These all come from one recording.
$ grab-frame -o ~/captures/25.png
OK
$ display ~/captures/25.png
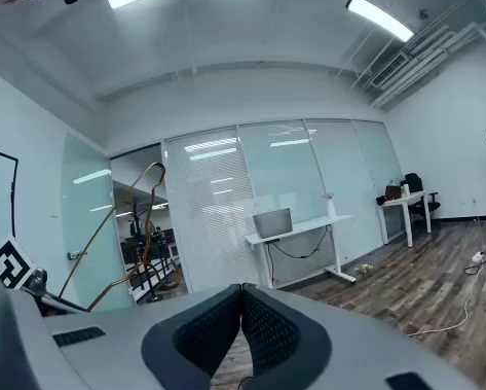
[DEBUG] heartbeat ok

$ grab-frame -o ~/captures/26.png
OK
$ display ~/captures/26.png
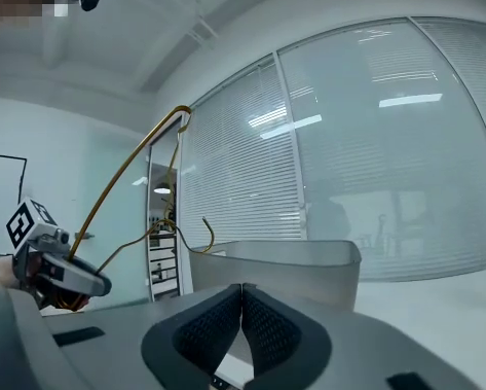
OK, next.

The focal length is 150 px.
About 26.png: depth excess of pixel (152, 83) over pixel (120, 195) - 1.2 feet.
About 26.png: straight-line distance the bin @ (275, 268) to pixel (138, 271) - 7.3 feet.
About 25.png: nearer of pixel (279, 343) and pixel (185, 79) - Pixel (279, 343).
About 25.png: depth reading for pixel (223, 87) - 7.4 feet.
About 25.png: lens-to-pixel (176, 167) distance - 6.5 feet.
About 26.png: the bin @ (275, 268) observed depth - 0.7 feet.
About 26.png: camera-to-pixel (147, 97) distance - 7.1 feet.
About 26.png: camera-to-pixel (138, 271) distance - 5.5 feet.
